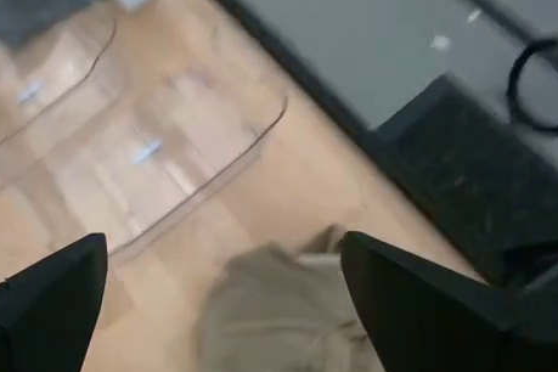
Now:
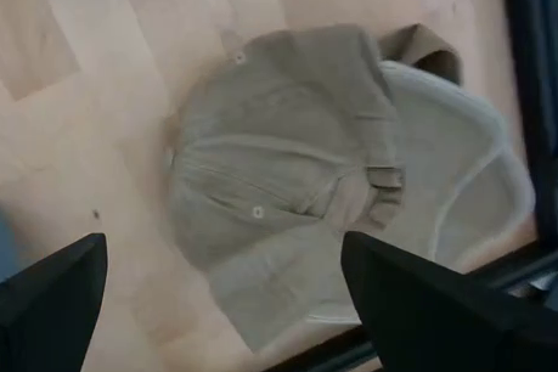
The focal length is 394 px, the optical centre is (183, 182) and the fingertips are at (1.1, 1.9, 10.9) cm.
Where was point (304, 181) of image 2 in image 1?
[296, 346]
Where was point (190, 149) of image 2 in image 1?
[210, 340]
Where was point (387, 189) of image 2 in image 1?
[359, 338]
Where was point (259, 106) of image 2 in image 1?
[249, 299]
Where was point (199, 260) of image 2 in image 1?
out of view
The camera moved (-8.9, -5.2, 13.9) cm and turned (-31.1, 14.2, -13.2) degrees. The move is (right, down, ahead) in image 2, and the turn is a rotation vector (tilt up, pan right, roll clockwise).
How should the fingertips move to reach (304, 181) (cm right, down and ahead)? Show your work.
In image 1: (296, 346)
Lens distortion: small
With the camera's turn undone = (296, 346) rotated by (31.1, -14.2, 13.2) degrees = (177, 131)
Disparity in x = 177 - 304 = -127 px
Pixels from centre = 177 - 183 = -6 px
Depth = (focal length · move right - pixels from centre · move ahead) / disparity = (394 · (-8.9) - (-6) · 13.9) / (-127) = (-3506.6 - (-83.4)) / (-127) = -3423.2 / (-127) = 27.0 cm
Right of the camera = (x - centre x) · depth / focal length = (304 - 183) · 27.0 / 394 = 8.3 cm
Down from the camera = (y - centre y) · depth / focal length = (181 - 182) · 27.0 / 394 = -0.1 cm
From the fingertips = (right, down, depth) - fingertips = (8.3, -0.1, 27.0) - (1.1, 1.9, 10.9) = (7.2, -2.0, 16.1) cm
Would the fingertips close on that exact spot? no
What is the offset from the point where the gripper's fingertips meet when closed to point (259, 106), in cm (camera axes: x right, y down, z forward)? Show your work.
In image 1: (249, 299)
Lens distortion: small
With the camera's turn undone = (249, 299) rotated by (31.1, -14.2, 13.2) degrees = (146, 81)
Disparity in x = 146 - 259 = -113 px
Pixels from centre = 146 - 183 = -37 px
Depth = (focal length · move right - pixels from centre · move ahead) / disparity = (394 · (-8.9) - (-37) · 13.9) / (-113) = (-3506.6 - (-514.3)) / (-113) = -2992.3 / (-113) = 26.5 cm
Right of the camera = (x - centre x) · depth / focal length = (259 - 183) · 26.5 / 394 = 5.1 cm
Down from the camera = (y - centre y) · depth / focal length = (106 - 182) · 26.5 / 394 = -5.1 cm
From the fingertips = (right, down, depth) - fingertips = (5.1, -5.1, 26.5) - (1.1, 1.9, 10.9) = (4.0, -7.0, 15.6) cm
Would the fingertips close on that exact spot? no
